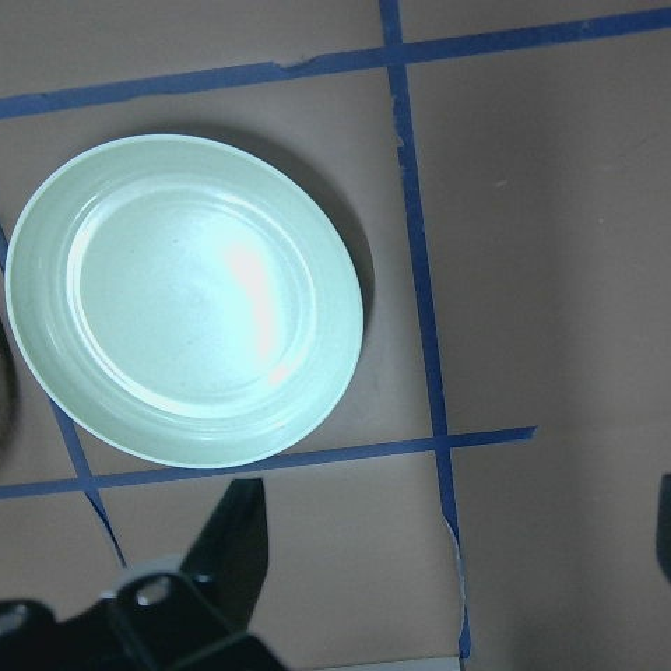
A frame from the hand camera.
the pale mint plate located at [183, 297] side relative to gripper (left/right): left
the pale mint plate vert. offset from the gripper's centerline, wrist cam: 13 mm up
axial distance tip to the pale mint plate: 227 mm
